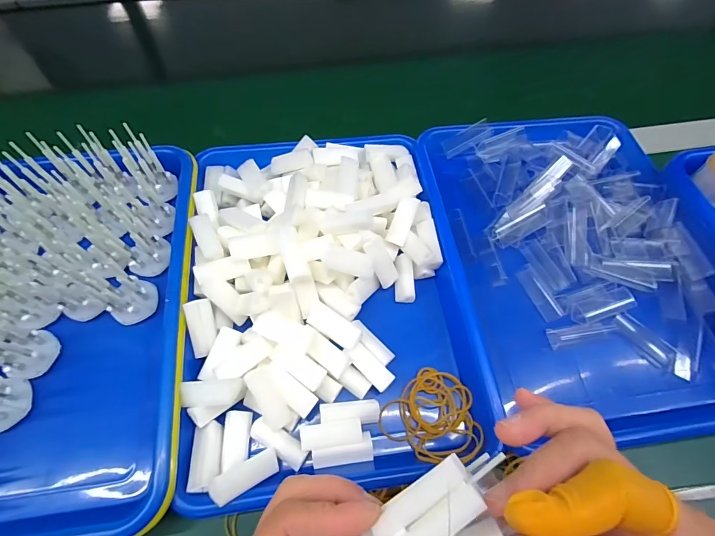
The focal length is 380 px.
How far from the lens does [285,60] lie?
5.638ft

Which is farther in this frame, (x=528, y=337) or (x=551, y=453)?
(x=528, y=337)

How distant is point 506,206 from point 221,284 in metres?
0.282

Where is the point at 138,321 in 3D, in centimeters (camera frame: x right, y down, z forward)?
(-18.5, 4.6, 32.1)

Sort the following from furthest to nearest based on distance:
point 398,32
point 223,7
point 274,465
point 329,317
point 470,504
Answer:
point 398,32 > point 223,7 > point 329,317 > point 274,465 > point 470,504

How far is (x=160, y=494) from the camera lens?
0.243m

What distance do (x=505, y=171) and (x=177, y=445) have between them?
1.262ft

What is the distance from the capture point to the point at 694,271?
354mm

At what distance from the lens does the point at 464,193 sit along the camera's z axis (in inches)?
15.92

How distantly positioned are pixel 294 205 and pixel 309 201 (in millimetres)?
15

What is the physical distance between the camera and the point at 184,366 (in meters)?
0.297

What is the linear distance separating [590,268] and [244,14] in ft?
5.752

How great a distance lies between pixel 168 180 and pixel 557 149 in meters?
0.408

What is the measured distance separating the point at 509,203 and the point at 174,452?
361mm

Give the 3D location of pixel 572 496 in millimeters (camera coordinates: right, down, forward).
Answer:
(78, 83, 138)

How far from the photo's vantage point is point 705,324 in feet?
1.127

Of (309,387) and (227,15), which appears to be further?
(227,15)

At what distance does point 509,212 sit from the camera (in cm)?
38.1

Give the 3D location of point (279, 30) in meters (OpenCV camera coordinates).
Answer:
(-0.339, -1.025, 1.657)

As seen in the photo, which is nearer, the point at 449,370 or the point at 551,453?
the point at 551,453

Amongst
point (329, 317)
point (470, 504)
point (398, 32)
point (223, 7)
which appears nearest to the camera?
point (470, 504)

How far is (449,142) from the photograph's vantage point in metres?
0.426

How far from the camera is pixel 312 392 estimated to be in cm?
29.0
